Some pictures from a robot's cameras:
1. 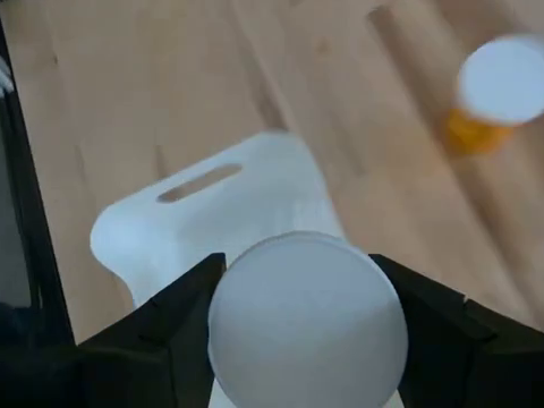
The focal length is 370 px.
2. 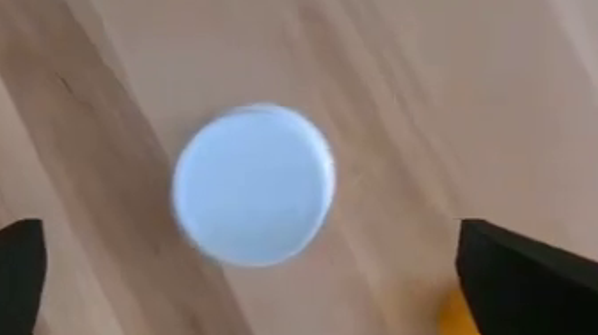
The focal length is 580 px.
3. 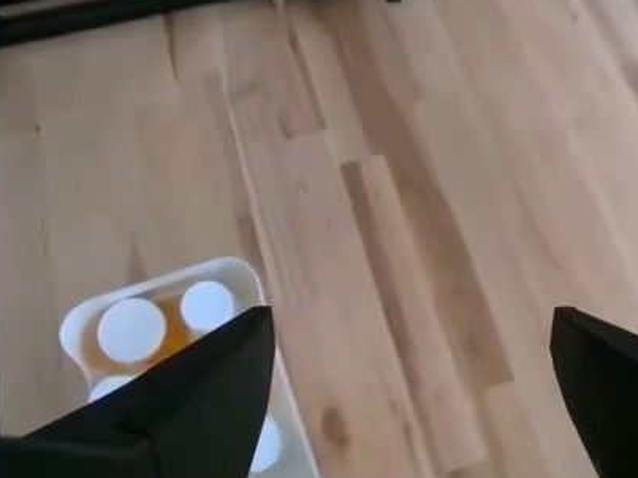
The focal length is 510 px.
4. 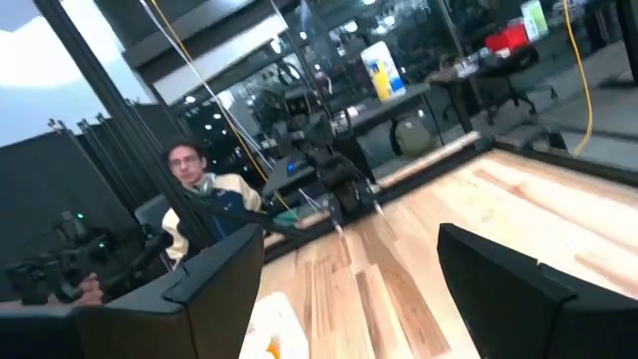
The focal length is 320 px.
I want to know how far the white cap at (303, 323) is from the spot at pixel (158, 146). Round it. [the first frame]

26 cm

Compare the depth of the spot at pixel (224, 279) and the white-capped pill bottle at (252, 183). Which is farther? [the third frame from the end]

the spot at pixel (224, 279)

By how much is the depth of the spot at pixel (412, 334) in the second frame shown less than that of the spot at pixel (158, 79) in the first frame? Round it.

11 cm

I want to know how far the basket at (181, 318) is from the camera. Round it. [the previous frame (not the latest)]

37 cm

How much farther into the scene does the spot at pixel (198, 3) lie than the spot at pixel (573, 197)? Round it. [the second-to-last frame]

10 cm

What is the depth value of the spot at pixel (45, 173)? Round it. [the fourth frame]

203 cm

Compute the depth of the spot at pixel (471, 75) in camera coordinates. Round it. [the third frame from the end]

20 cm

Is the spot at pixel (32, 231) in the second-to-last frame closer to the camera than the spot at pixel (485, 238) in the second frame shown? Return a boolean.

false

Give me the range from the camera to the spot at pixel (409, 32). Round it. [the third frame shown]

53 cm

